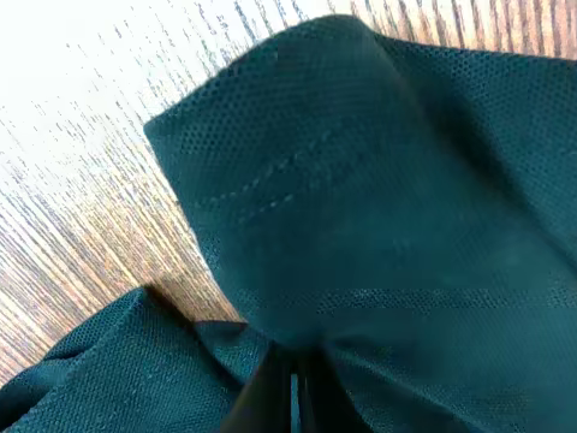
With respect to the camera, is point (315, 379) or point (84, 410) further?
point (84, 410)

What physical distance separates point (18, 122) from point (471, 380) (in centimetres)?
12.5

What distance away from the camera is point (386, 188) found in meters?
0.080

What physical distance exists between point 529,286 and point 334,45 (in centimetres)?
7.1

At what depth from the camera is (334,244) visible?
8.5cm

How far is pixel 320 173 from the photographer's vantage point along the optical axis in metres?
0.077

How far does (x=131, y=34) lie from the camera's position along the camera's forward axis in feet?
0.246

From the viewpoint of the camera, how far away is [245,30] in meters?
0.074

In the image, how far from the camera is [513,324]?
9.4 cm

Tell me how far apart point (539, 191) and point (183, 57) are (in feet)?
0.257

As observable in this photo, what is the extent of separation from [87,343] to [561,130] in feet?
0.401

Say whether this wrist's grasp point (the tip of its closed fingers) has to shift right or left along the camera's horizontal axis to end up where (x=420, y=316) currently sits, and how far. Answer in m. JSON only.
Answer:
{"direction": "right", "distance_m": 0.031}

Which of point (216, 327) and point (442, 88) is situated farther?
point (216, 327)

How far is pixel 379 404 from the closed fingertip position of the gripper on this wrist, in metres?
0.030

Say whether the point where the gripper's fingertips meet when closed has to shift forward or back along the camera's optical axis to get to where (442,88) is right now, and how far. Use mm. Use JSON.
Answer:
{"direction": "back", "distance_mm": 20}

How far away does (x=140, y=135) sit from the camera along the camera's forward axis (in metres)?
0.084

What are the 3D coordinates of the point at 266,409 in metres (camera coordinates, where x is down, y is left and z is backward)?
(0.030, 0.003, -0.061)

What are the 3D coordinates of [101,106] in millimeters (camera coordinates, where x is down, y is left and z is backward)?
(-23, 39, -81)

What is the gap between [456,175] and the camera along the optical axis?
80 millimetres

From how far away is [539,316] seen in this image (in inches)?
3.66

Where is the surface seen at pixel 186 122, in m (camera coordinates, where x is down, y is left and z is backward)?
(-0.018, 0.019, -0.075)

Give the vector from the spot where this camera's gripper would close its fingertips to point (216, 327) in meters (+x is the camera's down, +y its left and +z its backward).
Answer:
(-0.005, 0.020, -0.008)

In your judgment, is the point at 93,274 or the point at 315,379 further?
the point at 93,274

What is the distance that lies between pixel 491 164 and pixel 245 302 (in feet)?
0.204

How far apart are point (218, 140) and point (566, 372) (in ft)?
0.349
